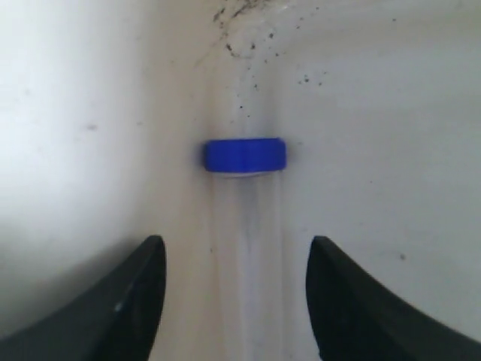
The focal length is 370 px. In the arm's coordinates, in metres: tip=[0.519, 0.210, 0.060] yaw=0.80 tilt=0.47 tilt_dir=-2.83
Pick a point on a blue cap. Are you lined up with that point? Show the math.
Blue cap: at (261, 154)
Going straight down, the gripper lands at: (278, 225)
Gap right in the image: about 0.000 m
Gap up in the image: about 0.034 m
Image right, in the arm's axes = (cos(yaw), sin(yaw)) = (cos(0.80), sin(0.80)) = (0.697, 0.717)
Image up, in the arm's axes = (-sin(yaw), cos(yaw)) = (-0.717, 0.697)
Move = gap right * image right + gap up * image up = 0.000 * (0.697, 0.717) + 0.034 * (-0.717, 0.697) = (-0.024, 0.024) m
Goal = tip + move = (0.519, 0.210) + (-0.024, 0.024) = (0.495, 0.234) m
Distance to move = sqrt((-0.024)^2 + 0.024^2) = 0.034 m
Lined up (within 0.02 m)? 0.034 >= 0.02, so no
